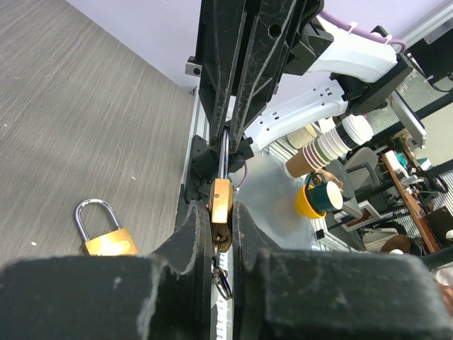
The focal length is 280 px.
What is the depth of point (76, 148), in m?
0.439
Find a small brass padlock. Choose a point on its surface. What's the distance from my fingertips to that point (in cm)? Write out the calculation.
Where the fingertips would meet: at (220, 205), depth ≈ 14.9 cm
Small brass padlock: at (117, 242), depth ≈ 39.2 cm
Ahead = object depth − fingertip depth = 39.2 − 14.9 = 24.3 cm
Right of the fingertips ≈ -15.2 cm
Down from the fingertips ≈ 8.2 cm
Straight-line distance = √(ahead² + right² + down²) = √(24.3² + (-15.2)² + 8.2²) = 29.8 cm
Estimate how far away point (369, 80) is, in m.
0.442
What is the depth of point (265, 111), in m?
0.533
